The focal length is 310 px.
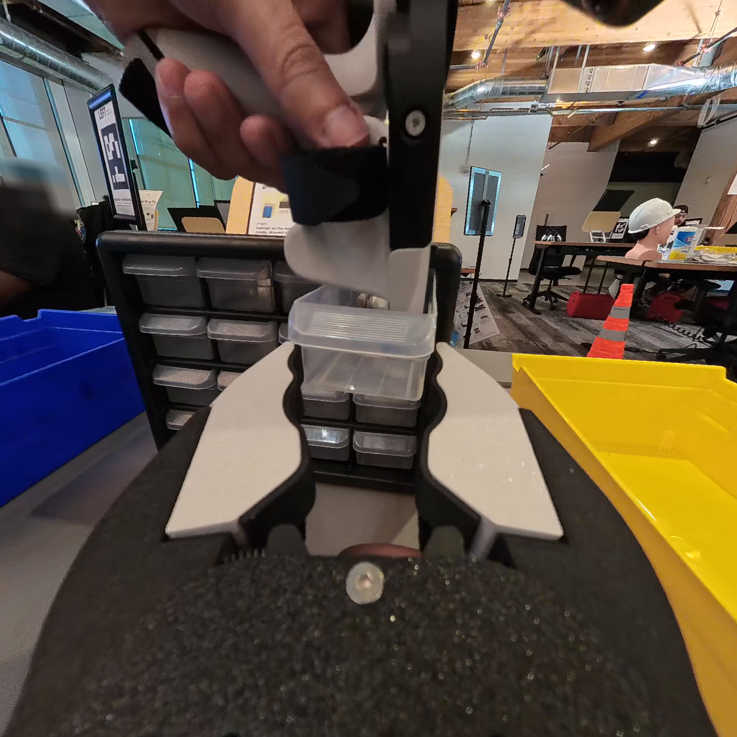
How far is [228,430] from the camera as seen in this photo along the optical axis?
82mm

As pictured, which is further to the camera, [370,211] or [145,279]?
[145,279]

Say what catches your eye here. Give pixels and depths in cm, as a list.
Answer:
- yellow bin [638, 418]: 34.5 cm
- black cabinet [131, 255]: 23.5 cm
- pulled-out drawer [361, 343]: 11.0 cm

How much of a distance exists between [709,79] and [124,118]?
7.828 m

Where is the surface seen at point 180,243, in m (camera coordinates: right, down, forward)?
(-0.134, -0.088, 0.219)

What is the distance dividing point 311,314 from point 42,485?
346 mm

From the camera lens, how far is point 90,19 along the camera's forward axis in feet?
9.895

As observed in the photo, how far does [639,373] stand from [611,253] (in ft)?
13.586

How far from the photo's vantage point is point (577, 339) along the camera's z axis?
3.042 metres

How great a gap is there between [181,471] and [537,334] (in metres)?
3.544

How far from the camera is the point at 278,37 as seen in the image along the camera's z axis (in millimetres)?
96

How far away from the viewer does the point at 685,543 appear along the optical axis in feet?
0.801

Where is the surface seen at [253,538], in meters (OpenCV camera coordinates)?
(-0.024, 0.035, 0.064)

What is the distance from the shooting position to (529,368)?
343 mm

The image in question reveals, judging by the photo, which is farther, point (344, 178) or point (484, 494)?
point (344, 178)

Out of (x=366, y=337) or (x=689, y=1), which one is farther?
(x=689, y=1)

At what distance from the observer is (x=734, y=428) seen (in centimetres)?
29.7

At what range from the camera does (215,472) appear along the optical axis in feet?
0.233
